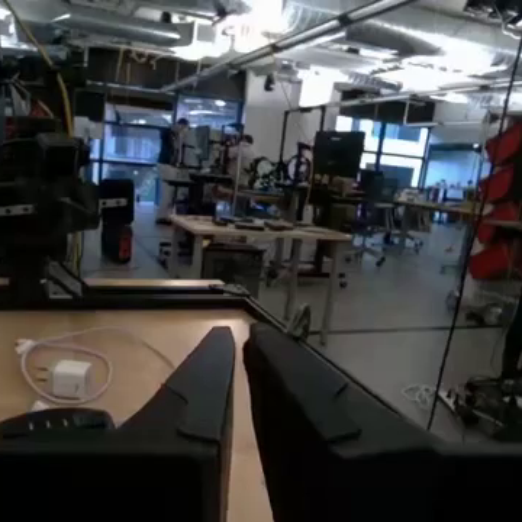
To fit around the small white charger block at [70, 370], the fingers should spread 3.8 centimetres.
